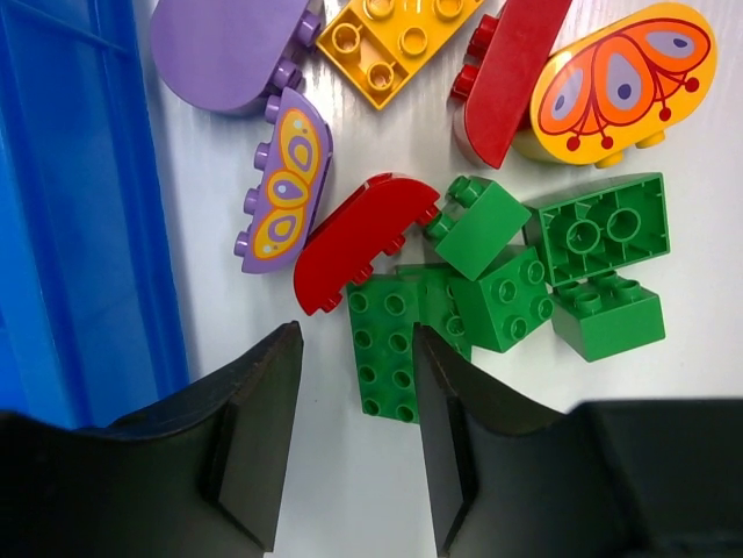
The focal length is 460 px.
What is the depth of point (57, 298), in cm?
10.9
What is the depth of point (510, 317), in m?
0.170
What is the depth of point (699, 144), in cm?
18.3
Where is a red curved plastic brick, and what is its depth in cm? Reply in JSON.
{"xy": [367, 226], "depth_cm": 15.7}
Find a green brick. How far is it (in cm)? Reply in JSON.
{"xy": [481, 217], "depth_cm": 15.8}
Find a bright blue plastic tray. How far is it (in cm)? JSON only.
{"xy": [91, 337], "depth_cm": 12.2}
